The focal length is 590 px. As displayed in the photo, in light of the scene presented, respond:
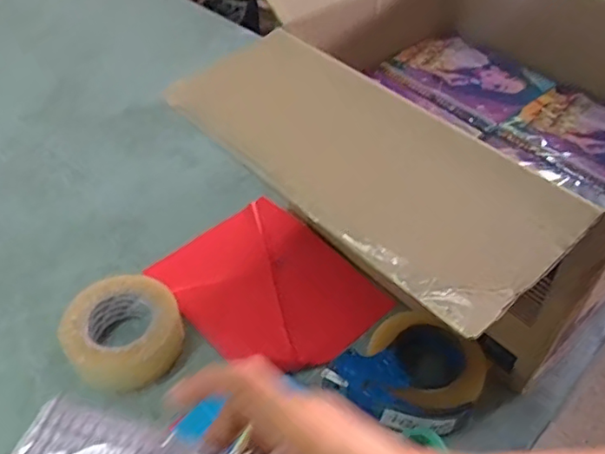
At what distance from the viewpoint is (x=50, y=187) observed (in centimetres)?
96.8

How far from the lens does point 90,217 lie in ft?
3.000

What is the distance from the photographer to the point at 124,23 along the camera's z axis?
4.491 ft

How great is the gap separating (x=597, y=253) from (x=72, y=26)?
123.1 centimetres

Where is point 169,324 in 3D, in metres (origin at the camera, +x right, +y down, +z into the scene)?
(-0.158, 0.116, 0.719)

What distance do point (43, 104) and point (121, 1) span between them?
0.430 metres

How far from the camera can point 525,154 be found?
2.412 ft

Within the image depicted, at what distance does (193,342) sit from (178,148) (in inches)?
13.97

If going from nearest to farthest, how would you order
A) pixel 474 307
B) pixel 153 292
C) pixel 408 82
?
pixel 474 307, pixel 153 292, pixel 408 82

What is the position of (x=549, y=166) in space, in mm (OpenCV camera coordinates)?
(310, -76, 732)

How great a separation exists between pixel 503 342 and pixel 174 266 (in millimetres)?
472

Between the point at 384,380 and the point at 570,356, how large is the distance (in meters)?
0.292

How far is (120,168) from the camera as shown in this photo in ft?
3.198

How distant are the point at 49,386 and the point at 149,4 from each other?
3.331 feet

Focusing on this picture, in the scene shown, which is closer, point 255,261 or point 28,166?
point 255,261

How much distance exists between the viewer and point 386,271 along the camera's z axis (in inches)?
17.57

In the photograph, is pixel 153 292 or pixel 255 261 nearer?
pixel 153 292

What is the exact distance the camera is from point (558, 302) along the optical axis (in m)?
0.603

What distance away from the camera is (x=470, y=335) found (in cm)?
40.7

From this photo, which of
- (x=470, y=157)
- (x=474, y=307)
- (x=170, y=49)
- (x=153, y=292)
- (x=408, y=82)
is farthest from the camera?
(x=170, y=49)

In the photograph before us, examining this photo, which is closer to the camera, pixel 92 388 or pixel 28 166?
pixel 92 388

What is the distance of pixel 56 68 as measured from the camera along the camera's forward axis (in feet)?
4.072

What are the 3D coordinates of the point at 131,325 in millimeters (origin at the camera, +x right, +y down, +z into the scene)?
(-219, 126, 772)
